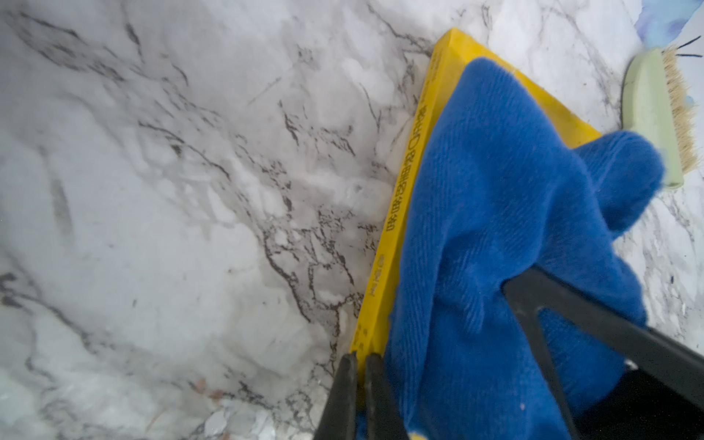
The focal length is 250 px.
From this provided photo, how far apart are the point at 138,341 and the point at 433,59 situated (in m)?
0.158

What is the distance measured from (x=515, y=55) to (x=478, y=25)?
33 mm

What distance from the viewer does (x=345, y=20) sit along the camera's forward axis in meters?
0.106

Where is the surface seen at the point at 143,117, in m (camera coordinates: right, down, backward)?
(-0.067, -0.032, -0.079)

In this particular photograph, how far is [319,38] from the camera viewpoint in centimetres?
10.1

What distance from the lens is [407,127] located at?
0.118 m

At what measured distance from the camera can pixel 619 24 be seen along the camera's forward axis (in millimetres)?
201

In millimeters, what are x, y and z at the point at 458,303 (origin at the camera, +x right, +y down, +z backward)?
(36, 26, -86)

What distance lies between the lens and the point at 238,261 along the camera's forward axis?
89mm

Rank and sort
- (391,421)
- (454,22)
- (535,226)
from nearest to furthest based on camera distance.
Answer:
(391,421) < (535,226) < (454,22)

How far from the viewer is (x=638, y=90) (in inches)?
7.79

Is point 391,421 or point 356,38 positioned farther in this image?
point 356,38

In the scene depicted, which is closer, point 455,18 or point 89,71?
point 89,71

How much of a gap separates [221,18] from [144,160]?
5.4 cm

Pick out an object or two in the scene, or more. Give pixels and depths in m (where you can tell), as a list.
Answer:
- crumpled blue cloth (495, 229): 0.090 m
- green hand brush (655, 114)

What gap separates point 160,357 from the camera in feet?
0.262

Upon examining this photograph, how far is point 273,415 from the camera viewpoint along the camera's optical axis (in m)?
0.093

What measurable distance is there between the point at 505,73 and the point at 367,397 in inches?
4.35
